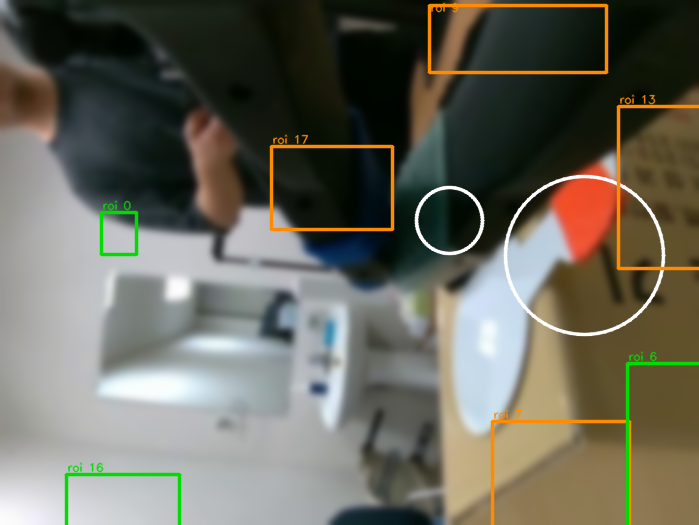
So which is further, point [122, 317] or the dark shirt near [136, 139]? Point [122, 317] is further away.
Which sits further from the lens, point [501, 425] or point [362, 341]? Point [362, 341], I'd say.
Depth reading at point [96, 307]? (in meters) That's 2.54 meters.
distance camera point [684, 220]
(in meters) The camera is 0.17 meters from point [684, 220].
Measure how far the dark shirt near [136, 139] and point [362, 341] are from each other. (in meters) Roughly 1.46 meters.
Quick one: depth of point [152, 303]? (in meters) It's roughly 2.66 meters from the lens.
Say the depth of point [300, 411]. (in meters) 2.60 meters from the camera.
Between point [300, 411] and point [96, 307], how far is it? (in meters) Approximately 1.06 meters.
